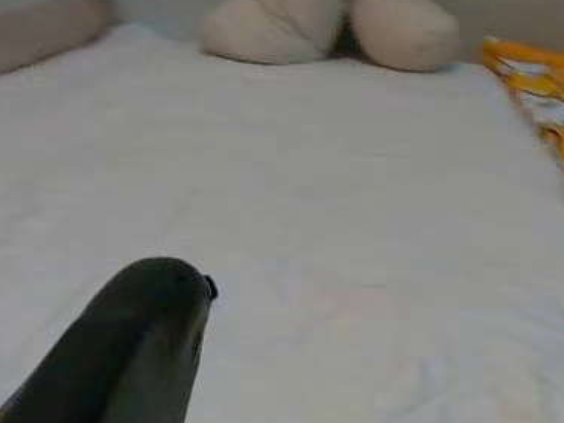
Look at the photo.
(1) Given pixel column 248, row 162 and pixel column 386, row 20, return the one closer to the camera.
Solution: pixel column 248, row 162
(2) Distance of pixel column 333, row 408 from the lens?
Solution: 34.4cm
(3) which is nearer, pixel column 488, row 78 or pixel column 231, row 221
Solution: pixel column 231, row 221
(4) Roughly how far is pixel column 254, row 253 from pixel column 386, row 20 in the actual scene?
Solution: 65.0cm
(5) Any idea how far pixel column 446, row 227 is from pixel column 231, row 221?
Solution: 19.1cm
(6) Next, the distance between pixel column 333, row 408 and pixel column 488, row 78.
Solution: 80.2cm
